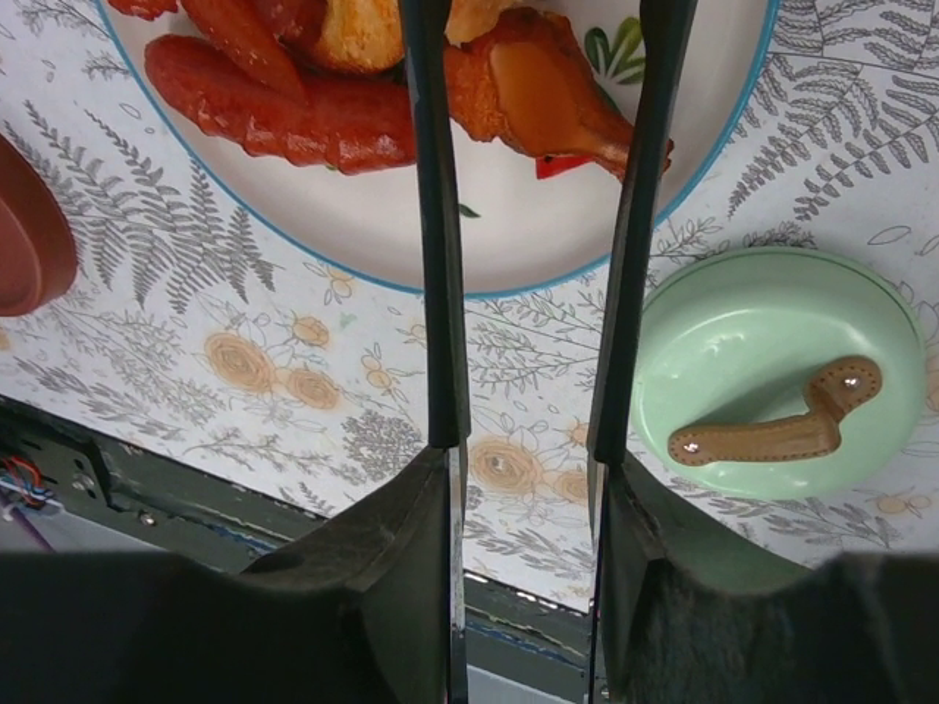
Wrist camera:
Input: how far is the green lid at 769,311 in front of gripper along the direction its pointing
Answer in cm. Format: JSON
Output: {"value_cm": 6.3}
Input: Is the gripper's aim off the green lid by no more than 4 centimeters? Format: JSON
Output: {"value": false}
Input: Am I, at my fingertips, closer than 20 centimeters to the food at 345,132? Format: JSON
Output: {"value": true}
Input: Advance the TCP 5 centimeters along its approach direction: would it remain short of the white plate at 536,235? Format: JSON
Output: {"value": true}
